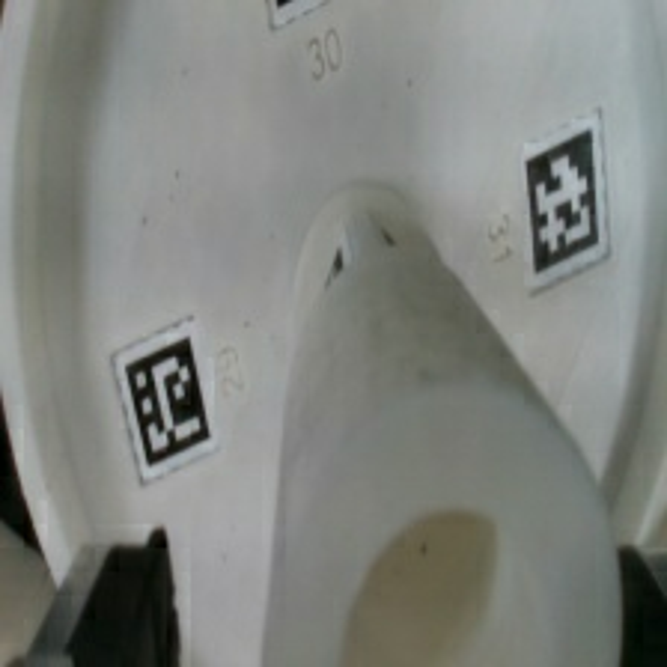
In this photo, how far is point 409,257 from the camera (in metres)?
0.087

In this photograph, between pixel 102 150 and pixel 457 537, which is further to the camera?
pixel 102 150

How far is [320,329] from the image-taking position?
7.7cm

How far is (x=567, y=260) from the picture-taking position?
0.467 ft

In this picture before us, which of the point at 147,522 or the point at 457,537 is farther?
the point at 147,522

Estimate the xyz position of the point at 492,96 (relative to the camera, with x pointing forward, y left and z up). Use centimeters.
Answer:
(13.3, -4.4, 3.7)

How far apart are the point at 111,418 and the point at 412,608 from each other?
0.345 feet

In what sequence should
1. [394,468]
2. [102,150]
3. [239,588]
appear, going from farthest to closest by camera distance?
[239,588]
[102,150]
[394,468]

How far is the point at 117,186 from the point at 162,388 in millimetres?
35

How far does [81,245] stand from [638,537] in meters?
0.175

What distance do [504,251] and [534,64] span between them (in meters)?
0.030

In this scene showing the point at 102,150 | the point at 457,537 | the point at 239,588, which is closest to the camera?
the point at 457,537

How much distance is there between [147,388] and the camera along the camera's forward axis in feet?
0.466

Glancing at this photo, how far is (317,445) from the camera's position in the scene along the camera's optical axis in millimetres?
54

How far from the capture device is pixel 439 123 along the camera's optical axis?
134 mm

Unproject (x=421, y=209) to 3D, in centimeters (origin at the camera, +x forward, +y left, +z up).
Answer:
(13.7, -2.4, 1.9)

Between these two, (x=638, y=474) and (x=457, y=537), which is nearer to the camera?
(x=457, y=537)

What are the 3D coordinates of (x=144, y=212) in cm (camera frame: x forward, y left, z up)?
(13.4, 5.5, 1.8)

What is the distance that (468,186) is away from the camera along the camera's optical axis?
5.39 inches

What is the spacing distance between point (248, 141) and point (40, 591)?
0.336 feet

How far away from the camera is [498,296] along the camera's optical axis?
0.469 ft

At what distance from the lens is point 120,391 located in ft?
0.465
